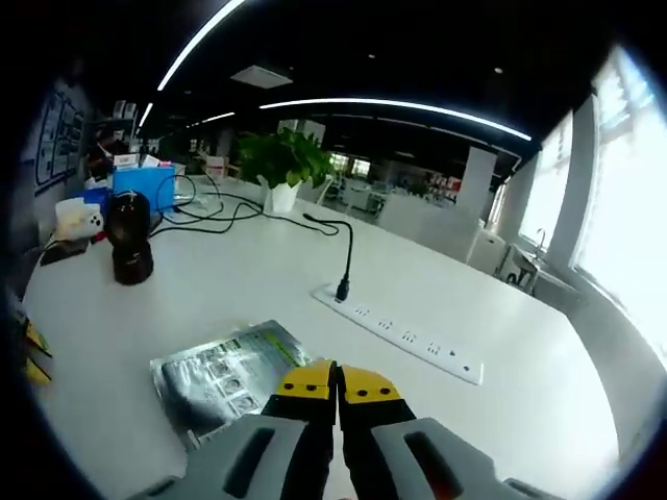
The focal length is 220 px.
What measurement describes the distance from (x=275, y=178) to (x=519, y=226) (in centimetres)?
386.6

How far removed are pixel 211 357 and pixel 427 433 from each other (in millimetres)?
201

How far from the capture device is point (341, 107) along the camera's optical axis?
423.1 centimetres

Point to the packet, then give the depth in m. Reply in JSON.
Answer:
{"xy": [224, 380], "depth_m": 0.151}

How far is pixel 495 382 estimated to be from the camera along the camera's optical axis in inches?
8.81

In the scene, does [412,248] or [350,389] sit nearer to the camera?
[350,389]

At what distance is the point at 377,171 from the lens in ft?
16.778

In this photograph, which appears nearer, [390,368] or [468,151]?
[390,368]

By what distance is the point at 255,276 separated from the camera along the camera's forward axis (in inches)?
13.96

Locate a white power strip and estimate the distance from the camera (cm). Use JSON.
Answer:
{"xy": [401, 333], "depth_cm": 30.6}

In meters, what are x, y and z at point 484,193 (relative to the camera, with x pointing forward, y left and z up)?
(4.055, -3.051, 1.400)

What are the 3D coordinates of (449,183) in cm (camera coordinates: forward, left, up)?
(456.8, -242.3, 170.0)

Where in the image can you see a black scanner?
[130, 234]

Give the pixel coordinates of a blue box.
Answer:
(141, 188)

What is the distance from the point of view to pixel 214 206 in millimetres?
672

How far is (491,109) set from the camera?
2225 millimetres

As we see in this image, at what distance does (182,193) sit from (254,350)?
36.11 inches

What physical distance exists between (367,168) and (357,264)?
5.179 meters

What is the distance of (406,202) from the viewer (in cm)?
94.8

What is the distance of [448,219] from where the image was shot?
2.800 ft

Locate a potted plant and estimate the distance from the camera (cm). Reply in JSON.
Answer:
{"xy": [281, 156], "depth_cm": 64.5}

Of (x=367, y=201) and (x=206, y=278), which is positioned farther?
(x=367, y=201)
